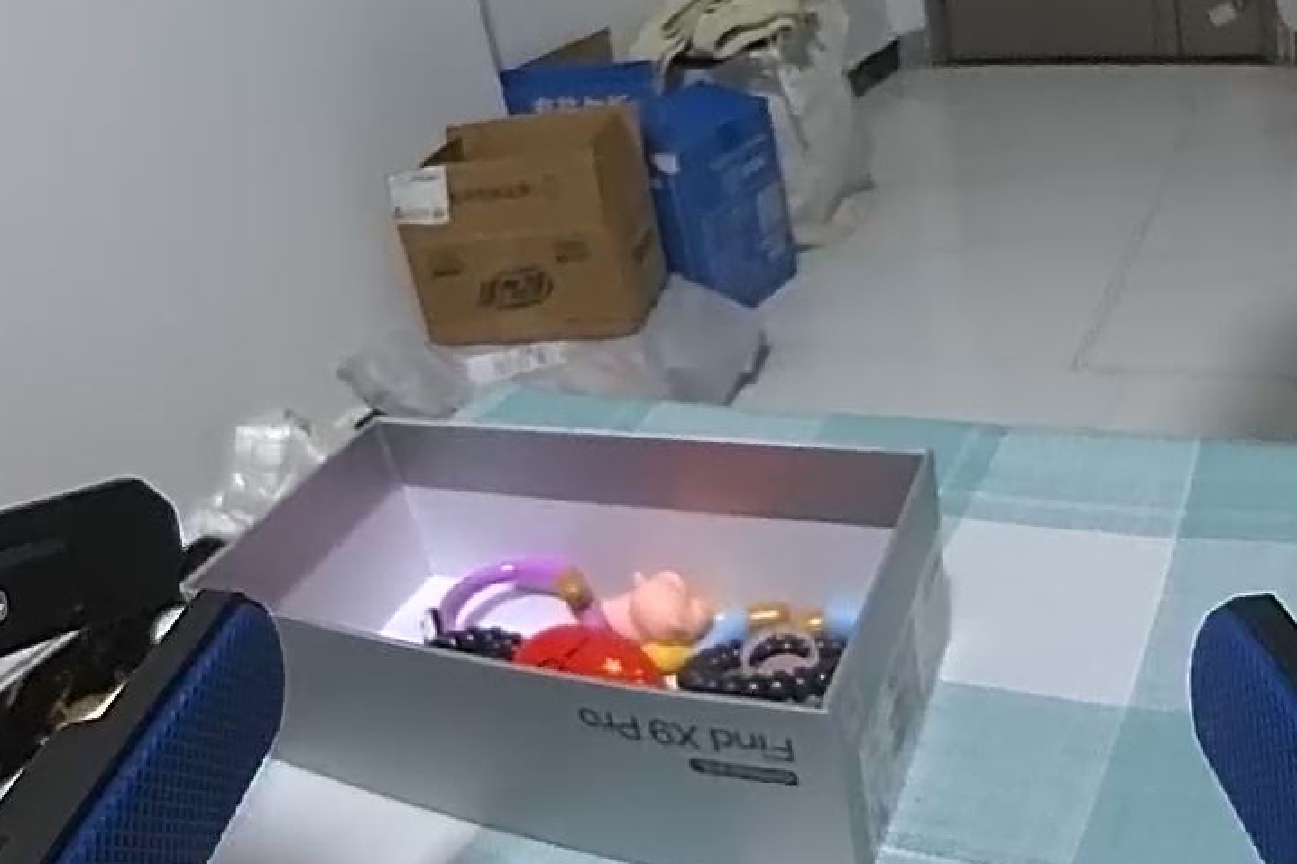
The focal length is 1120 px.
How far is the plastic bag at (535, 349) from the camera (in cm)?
132.2
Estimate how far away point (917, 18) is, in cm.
263.3
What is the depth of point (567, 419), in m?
0.45
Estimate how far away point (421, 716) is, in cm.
24.0
